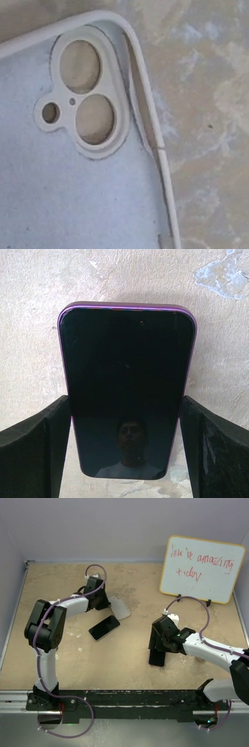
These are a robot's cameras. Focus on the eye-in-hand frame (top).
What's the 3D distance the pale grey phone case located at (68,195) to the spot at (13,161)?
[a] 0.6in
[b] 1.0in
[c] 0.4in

[b] 1.0in

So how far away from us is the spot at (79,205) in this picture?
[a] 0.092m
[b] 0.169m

[b] 0.169m

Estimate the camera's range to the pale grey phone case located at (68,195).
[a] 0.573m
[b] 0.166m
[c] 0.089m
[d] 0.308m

[b] 0.166m

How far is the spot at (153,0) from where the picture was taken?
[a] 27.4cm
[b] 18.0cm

[b] 18.0cm

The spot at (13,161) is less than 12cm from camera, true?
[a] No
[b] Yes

[a] No

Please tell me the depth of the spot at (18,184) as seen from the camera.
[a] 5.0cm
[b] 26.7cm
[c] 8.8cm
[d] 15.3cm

[d] 15.3cm

